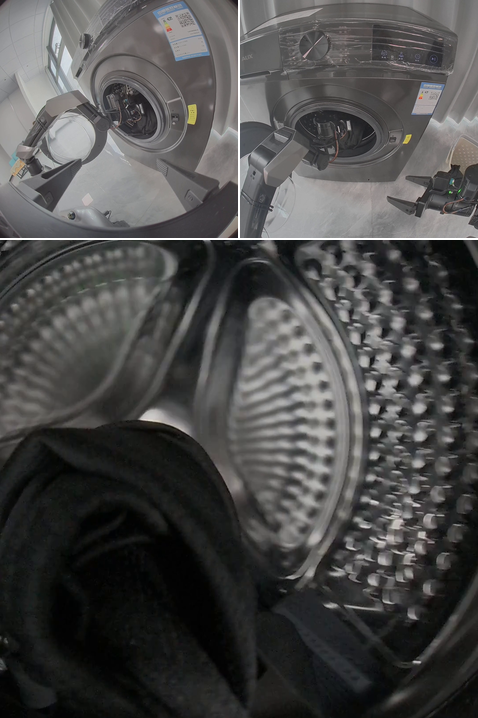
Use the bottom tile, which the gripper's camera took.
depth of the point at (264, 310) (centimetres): 20.7
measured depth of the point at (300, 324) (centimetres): 22.3
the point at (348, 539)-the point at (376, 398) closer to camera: point at (376, 398)
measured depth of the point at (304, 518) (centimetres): 28.9
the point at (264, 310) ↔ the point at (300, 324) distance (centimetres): 4.3
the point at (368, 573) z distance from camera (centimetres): 24.8
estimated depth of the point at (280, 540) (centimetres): 28.0
